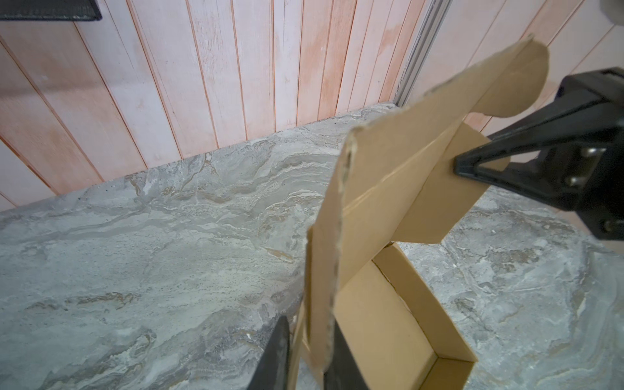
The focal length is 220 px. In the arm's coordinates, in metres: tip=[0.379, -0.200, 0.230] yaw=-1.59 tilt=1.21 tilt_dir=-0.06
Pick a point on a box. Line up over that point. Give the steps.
Box: pixel (410, 332)
Where the gripper would land: (303, 327)
Offset right in the picture ≈ 0.163 m
Offset up in the picture ≈ 0.049 m (measured in the arm's xy plane; from this camera angle, the point appears below the landing spot)
Picture right, in the arm's axes = (cos(yaw), sin(yaw)) = (cos(-1.59), sin(-1.59)) = (-0.019, -1.000)
Picture up, in the arm's axes = (-sin(yaw), cos(yaw)) = (1.000, -0.019)
Move = offset right * picture right + offset up * picture up = 0.163 * (-0.019, -1.000) + 0.049 * (1.000, -0.019) = (0.046, -0.164) m
Target = tip + move = (0.379, -0.200) + (0.046, -0.164) = (0.425, -0.364) m
Distance to move = sqrt(0.046^2 + (-0.164)^2) = 0.170 m
Lined up before the move (within 0.02 m)? 0.170 >= 0.02, so no
